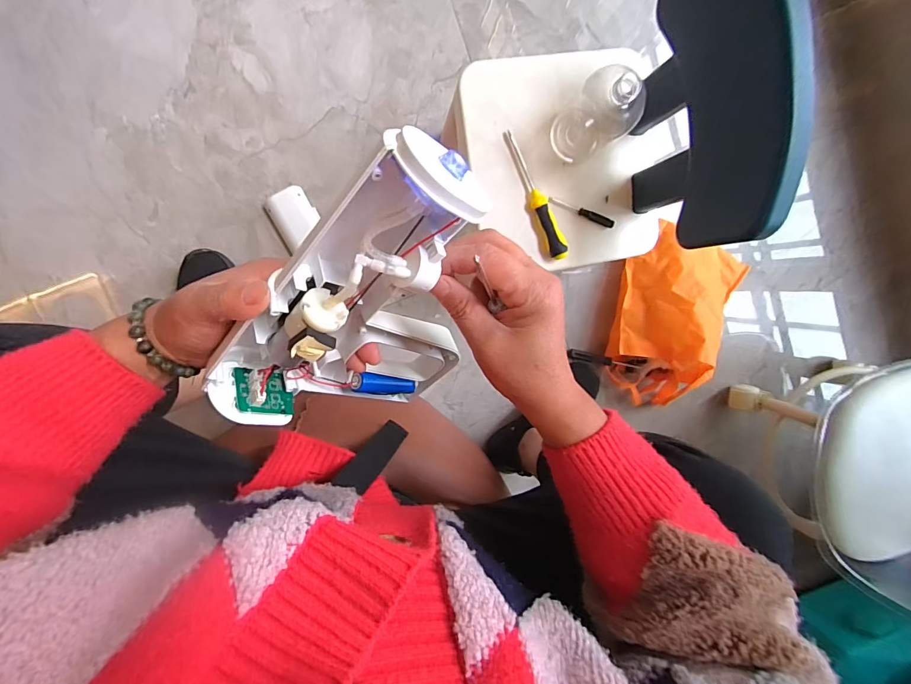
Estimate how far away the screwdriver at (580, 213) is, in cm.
51.1
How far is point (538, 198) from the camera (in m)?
0.49
